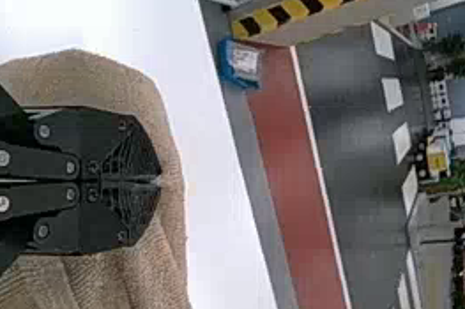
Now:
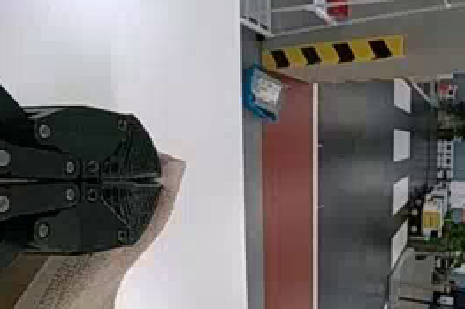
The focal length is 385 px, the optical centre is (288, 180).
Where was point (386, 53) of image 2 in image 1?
out of view
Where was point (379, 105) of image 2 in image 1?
[360, 56]
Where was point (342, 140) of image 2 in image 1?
[331, 98]
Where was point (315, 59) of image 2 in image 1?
[285, 17]
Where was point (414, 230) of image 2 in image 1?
[423, 174]
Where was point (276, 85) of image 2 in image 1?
[252, 53]
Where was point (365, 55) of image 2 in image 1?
[333, 2]
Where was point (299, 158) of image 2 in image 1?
[292, 122]
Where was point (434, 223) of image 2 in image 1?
[440, 164]
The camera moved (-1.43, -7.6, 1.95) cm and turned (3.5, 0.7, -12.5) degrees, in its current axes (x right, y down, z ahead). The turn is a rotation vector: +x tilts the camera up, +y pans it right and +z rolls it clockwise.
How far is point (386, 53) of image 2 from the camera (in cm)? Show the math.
Same point in image 1: out of view, so can't triangulate
Depth ~ 193.6 cm
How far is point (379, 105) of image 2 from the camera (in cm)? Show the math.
Same point in image 1: (360, 56)
Lens distortion: small
Without the rotation = (360, 56) rotated by (-3.5, -0.7, 12.5) degrees = (376, 99)
Shift in y = 99 - 105 = -6 px, too small to triangulate
Depth ~ 525.1 cm
